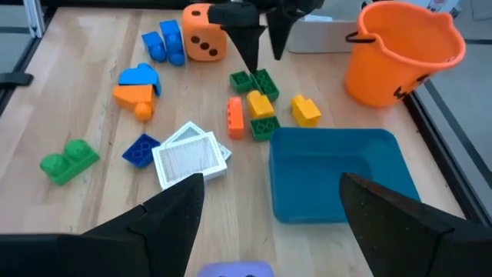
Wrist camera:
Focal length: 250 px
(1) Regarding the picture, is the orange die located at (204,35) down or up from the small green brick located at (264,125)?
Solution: Up.
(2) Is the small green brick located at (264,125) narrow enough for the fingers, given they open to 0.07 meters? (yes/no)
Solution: Yes.
